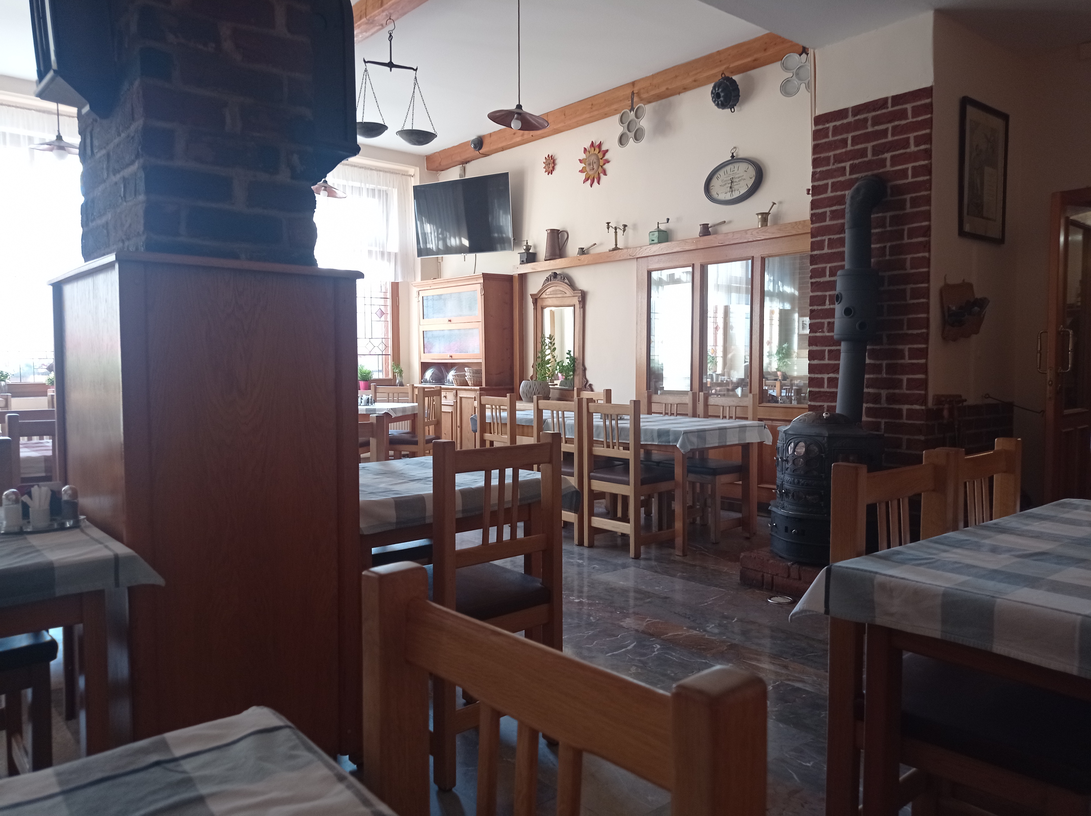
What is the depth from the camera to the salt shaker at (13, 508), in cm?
200.7
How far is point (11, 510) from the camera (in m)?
1.988
